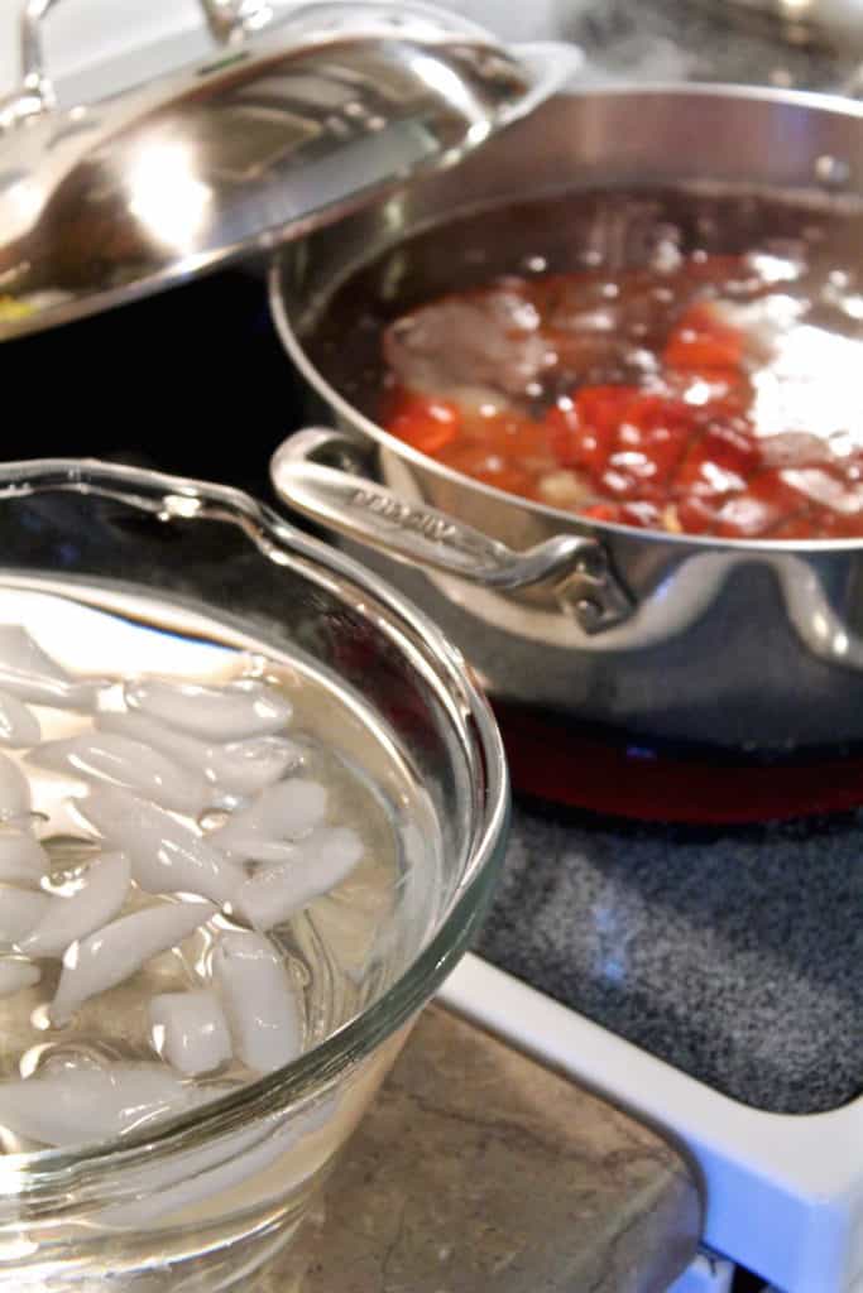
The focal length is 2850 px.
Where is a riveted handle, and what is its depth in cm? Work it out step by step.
Pixel: (439, 534)
Edge pixels: (271, 465), (631, 609)
Size in the image = sqrt((631 - 271)**2 + (609 - 465)**2) = 388 px
True size ~ 11.0 cm
Distance from the camera = focal length * true size / size in the image = 2850 * 11.0 / 388 = 80.8 cm
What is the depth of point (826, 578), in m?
0.804
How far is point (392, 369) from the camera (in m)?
0.972
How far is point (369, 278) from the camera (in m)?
1.025
